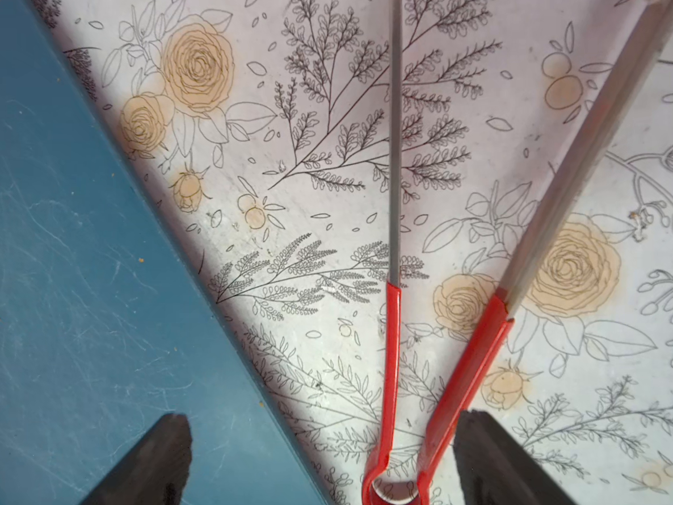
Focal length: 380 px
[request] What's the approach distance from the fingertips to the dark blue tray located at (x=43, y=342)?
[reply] 11.5 cm.
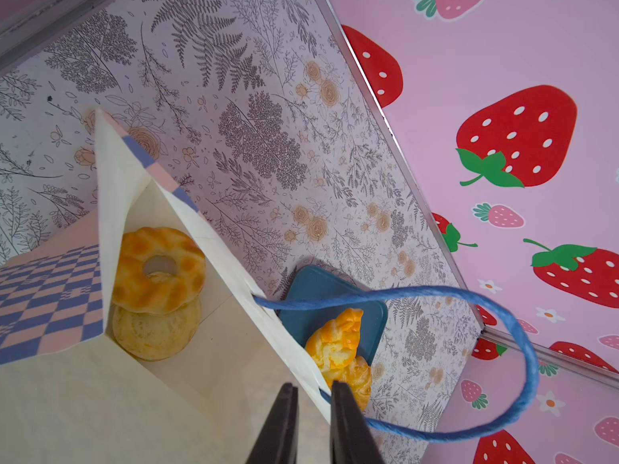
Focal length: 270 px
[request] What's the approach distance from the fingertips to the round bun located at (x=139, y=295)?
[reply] 16.4 cm.
